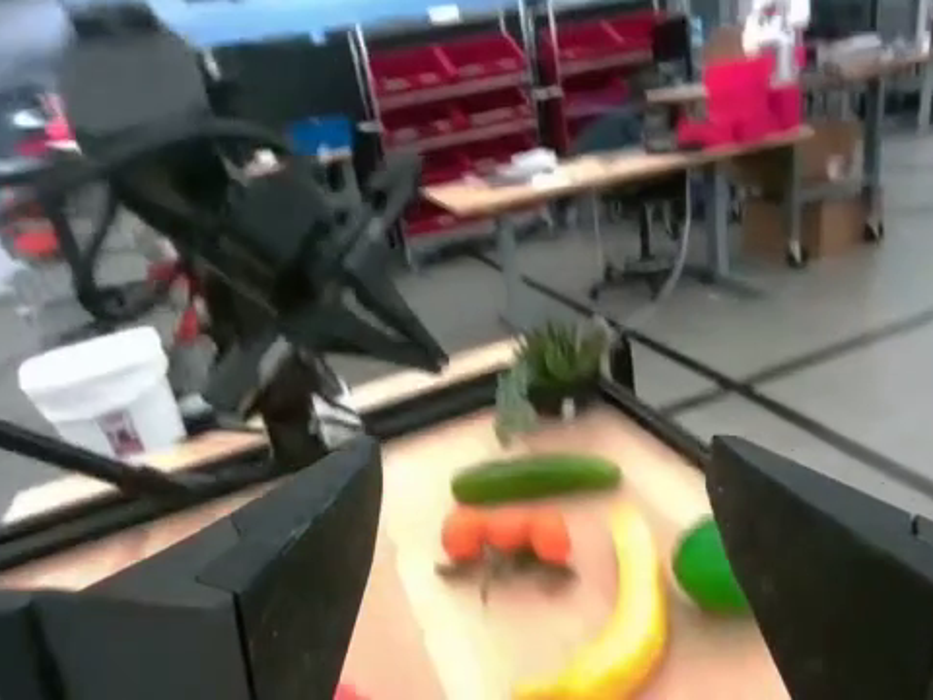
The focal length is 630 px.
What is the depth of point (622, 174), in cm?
268.8
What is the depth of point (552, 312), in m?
3.407
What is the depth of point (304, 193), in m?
0.328
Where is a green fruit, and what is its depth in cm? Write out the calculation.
Location: (543, 475)
Opposite edges: (451, 487), (617, 466)
Size in pixels = sqrt((617 - 451)^2 + (487 - 466)^2) = 167 px
True size ≈ 16.2 cm
Distance from the camera = focal length * true size / size in pixels = 630 * 16.2 / 167 = 61.1 cm
